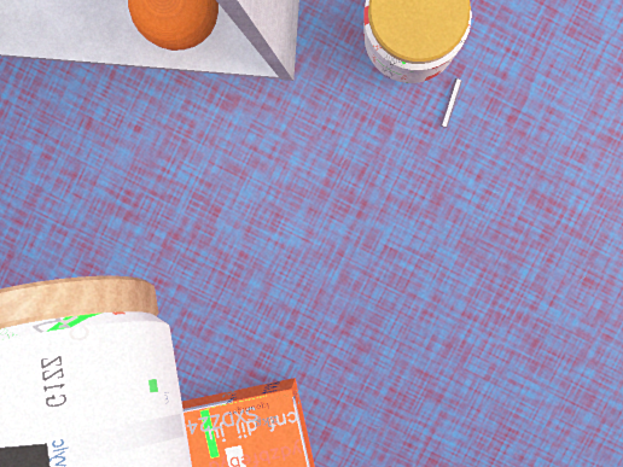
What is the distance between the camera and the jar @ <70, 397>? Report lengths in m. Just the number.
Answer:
0.256
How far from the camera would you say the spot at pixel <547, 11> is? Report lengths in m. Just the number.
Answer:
0.593
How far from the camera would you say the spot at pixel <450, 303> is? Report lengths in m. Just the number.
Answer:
0.619
